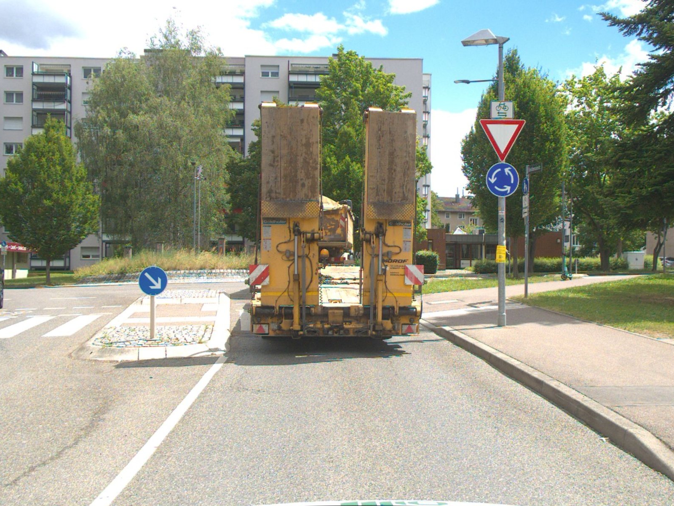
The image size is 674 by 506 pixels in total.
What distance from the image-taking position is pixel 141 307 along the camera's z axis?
58.1 ft

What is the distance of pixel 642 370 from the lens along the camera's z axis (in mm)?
7952

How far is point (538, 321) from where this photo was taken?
12854mm

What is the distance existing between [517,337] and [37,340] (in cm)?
811

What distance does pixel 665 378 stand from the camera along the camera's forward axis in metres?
7.32

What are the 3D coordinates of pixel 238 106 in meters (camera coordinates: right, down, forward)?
(-10.77, -15.34, 75.00)

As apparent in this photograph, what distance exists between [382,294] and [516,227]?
74.0 ft

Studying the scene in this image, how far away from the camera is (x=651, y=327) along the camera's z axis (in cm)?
1161

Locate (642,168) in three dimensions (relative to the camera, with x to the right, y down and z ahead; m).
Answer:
(7.83, -2.07, 17.20)

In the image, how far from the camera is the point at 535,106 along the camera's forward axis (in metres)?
30.0

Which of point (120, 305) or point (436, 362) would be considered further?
point (120, 305)

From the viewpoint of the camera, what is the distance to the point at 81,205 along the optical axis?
4828 centimetres

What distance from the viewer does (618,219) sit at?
1680 centimetres

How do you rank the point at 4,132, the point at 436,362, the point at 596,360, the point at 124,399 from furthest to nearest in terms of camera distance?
the point at 4,132, the point at 436,362, the point at 596,360, the point at 124,399

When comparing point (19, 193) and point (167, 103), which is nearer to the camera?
point (19, 193)

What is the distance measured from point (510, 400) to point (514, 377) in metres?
1.17

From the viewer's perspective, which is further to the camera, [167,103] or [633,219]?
[167,103]

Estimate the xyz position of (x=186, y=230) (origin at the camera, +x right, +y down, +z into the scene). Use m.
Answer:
(-11.77, -1.68, 53.64)

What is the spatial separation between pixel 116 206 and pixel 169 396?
51.4m

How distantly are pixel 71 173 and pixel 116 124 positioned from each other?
420 inches

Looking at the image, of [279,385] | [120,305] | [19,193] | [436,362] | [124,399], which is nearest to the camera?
[124,399]

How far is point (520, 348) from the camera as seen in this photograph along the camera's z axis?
9.62 meters

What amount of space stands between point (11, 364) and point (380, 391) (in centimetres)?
523
